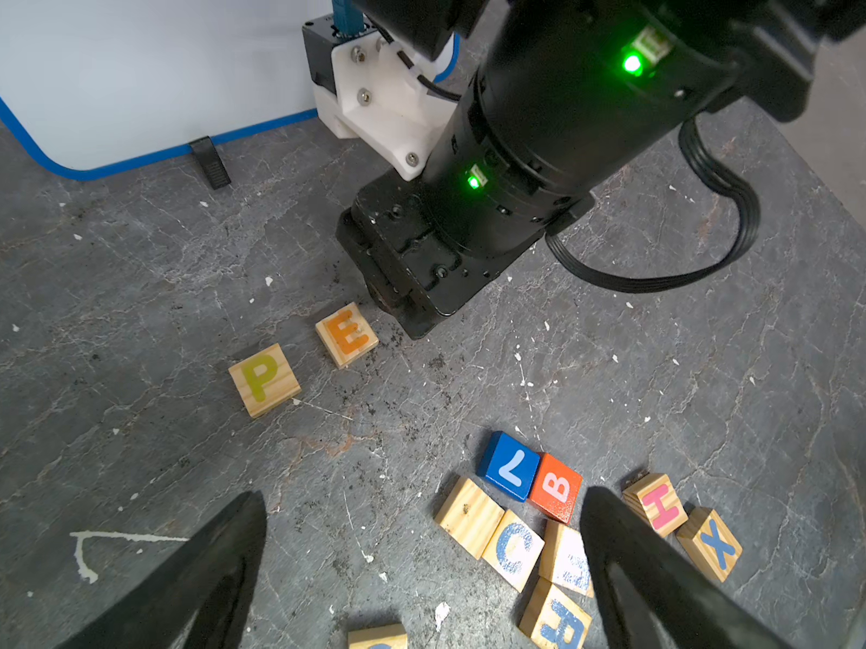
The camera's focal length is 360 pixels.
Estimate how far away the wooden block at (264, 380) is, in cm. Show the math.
Actual span ≈ 3.0 cm
Endpoints: (252, 356), (277, 404)
Span in the image = √((277 − 252)² + (404 − 356)²) = 54 px
Depth = focal length × actual span / span in the image = 360 × 3.0 / 54 = 20.0 cm
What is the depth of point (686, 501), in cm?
26.4
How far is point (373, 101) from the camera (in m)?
0.18
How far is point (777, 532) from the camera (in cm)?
27.4
